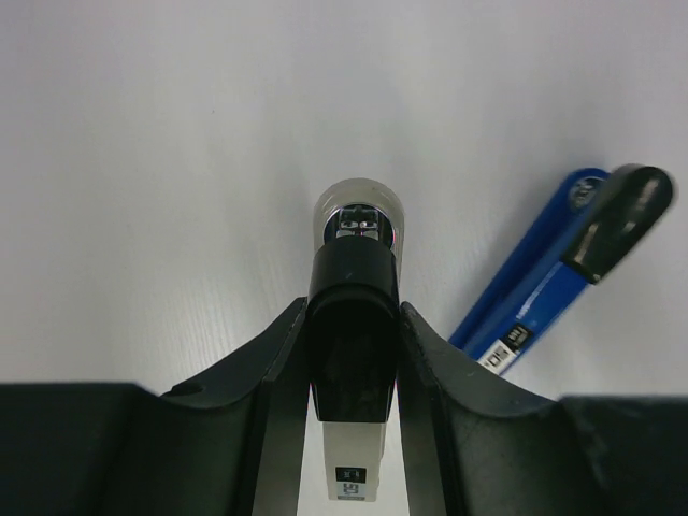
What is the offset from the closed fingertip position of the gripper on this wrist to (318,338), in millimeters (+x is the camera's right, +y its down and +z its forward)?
(-10, 3, -30)

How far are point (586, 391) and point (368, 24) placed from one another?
0.277 metres

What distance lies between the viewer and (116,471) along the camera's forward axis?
0.036 metres

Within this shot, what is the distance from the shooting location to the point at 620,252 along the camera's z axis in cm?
20.9

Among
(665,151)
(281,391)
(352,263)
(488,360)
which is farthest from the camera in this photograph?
(665,151)

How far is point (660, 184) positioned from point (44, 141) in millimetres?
361

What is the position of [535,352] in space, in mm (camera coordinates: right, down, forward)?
(122, 61, 273)

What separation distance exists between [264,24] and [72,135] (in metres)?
0.145

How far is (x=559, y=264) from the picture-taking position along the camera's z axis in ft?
0.714

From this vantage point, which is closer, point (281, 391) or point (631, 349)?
point (281, 391)

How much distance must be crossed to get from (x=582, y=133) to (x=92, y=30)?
32.3 centimetres

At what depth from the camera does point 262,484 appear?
2.89 inches

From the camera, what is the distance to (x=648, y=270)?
26.9cm

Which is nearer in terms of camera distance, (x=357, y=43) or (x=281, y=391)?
(x=281, y=391)

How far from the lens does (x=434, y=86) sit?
26.6 centimetres

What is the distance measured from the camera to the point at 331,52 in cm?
26.7

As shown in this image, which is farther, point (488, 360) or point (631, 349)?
point (631, 349)

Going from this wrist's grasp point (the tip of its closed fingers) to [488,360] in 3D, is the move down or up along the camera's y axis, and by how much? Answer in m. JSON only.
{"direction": "down", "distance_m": 0.039}

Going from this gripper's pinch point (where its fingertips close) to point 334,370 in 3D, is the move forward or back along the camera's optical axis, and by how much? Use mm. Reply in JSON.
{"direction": "back", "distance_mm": 22}

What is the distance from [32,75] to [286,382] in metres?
0.301

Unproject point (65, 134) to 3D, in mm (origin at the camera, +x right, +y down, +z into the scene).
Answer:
(-187, -81, 272)

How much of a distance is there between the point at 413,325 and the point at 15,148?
29.9 cm

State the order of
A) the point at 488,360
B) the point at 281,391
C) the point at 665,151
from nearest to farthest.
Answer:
the point at 281,391 < the point at 488,360 < the point at 665,151

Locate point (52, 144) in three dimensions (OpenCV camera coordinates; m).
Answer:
(-0.196, -0.075, 0.273)

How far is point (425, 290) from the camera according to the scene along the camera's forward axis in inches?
10.74

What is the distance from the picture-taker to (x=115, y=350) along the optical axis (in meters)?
0.279

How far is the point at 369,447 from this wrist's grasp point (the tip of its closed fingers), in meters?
0.055
